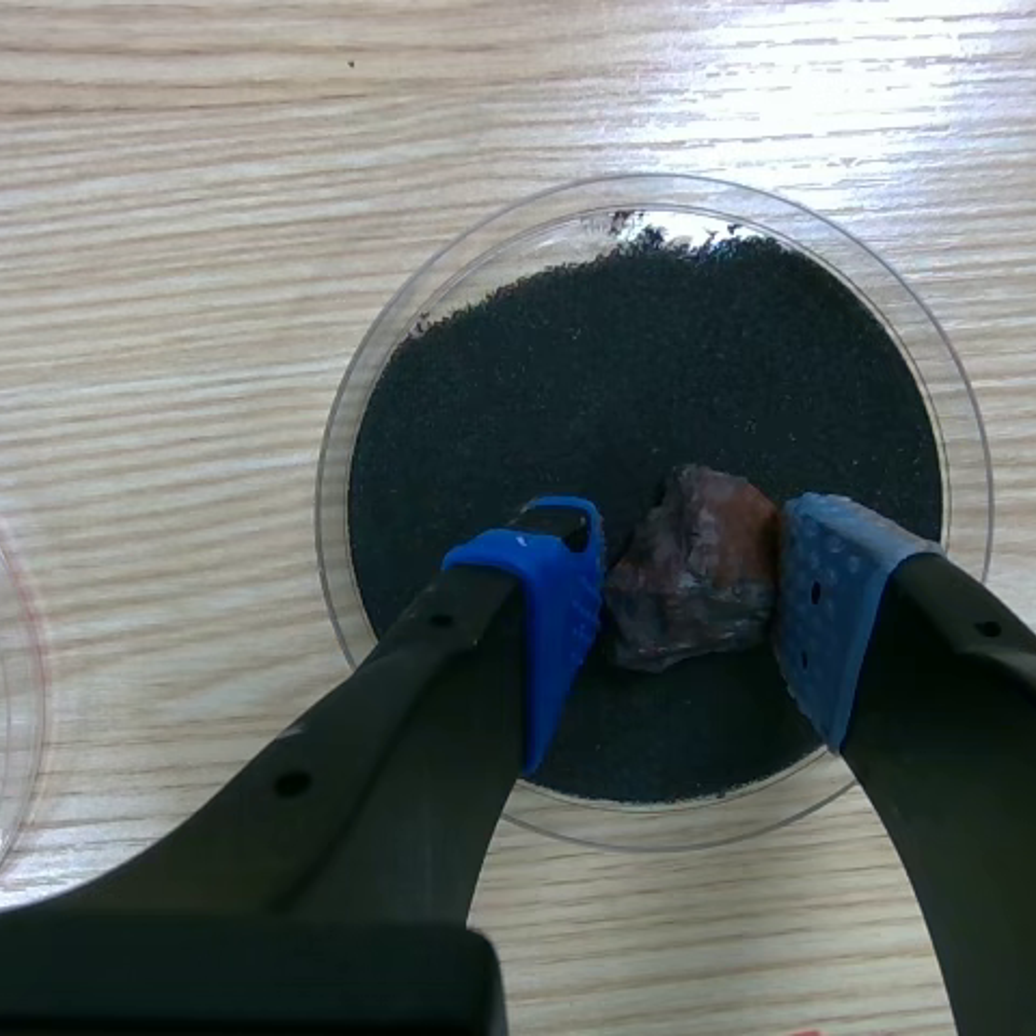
After spinning the image a full circle, would the mineral lie right or left of centre?
(A) right (B) left
-> A
As a diptych made by cutting this image in two, which panel shows the mineral, right or left?
(A) right (B) left
-> A
